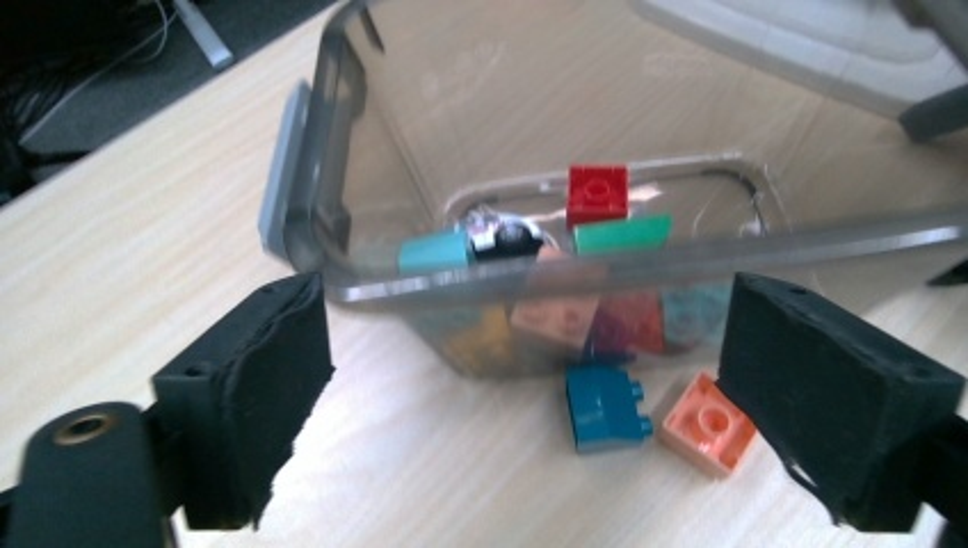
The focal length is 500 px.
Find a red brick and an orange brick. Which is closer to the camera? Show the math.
Red brick: pixel (597, 192), depth: about 27.3 cm
Orange brick: pixel (706, 421), depth: about 21.2 cm
Depths: 21.2 < 27.3
Closer to the camera: orange brick
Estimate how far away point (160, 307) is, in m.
0.31
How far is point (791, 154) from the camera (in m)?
0.29
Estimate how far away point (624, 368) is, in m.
0.23
